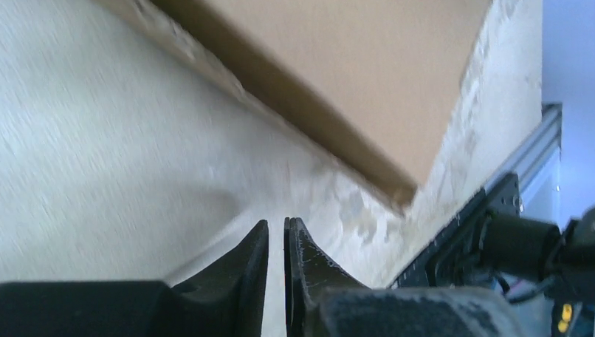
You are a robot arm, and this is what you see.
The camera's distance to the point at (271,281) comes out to one hundred eighty-six millimetres.
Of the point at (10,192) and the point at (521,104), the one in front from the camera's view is the point at (10,192).
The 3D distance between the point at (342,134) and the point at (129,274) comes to one hundred nine millimetres.
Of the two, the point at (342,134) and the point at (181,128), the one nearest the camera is the point at (342,134).
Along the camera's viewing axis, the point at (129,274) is one hundred thirty-seven millimetres out.
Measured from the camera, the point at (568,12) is four hundred thirty millimetres away.
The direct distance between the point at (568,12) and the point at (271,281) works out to five hundred thirty-four millimetres.
